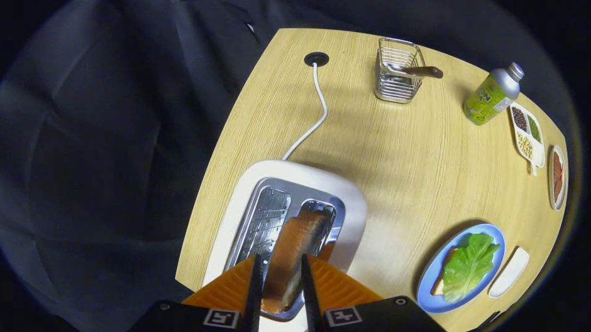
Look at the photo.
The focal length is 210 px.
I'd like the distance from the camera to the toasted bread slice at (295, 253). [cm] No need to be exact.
14
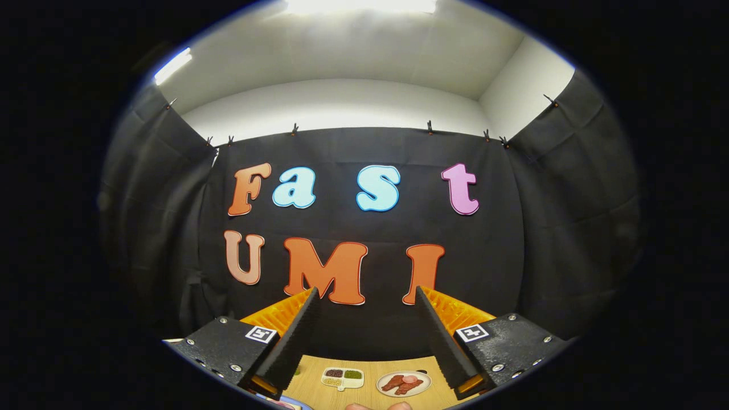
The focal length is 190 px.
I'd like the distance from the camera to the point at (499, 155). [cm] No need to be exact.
81
